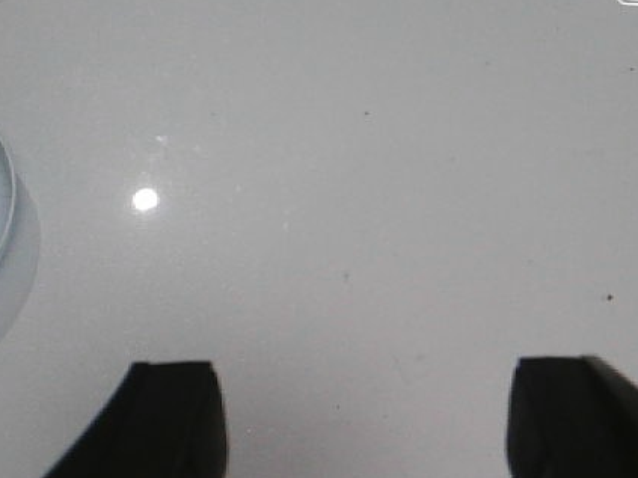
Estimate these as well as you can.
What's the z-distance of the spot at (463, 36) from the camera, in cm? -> Somewhere near 50.6 centimeters.
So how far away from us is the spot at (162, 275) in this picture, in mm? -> It's about 424 millimeters away.
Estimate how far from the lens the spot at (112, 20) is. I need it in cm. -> 51.1 centimeters.
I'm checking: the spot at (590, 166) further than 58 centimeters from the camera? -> no
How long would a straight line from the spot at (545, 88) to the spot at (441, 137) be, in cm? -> Just about 8.3 centimeters.
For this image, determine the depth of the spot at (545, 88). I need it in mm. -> Close to 485 millimeters.
